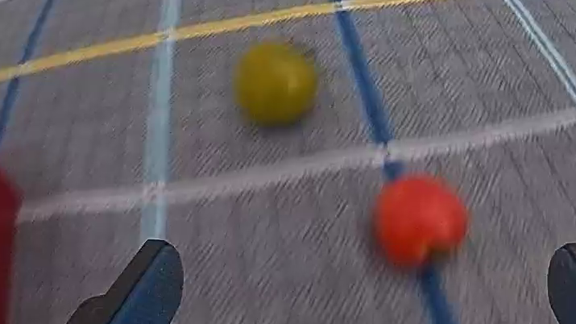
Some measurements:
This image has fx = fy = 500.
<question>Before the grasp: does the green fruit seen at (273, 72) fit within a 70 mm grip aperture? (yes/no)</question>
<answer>Yes</answer>
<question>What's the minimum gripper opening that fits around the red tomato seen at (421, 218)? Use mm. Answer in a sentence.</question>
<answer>The width of the red tomato seen at (421, 218) is 32 mm.</answer>
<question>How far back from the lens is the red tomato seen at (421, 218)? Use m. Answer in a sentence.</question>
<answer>The depth of the red tomato seen at (421, 218) is 0.163 m.</answer>
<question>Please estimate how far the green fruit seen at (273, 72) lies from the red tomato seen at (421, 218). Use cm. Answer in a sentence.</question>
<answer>The segment joining the green fruit seen at (273, 72) and the red tomato seen at (421, 218) has a length of 9.0 cm.</answer>
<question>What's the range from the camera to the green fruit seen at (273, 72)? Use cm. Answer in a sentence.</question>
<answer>Looking through the camera, the green fruit seen at (273, 72) is about 20.9 cm away.</answer>
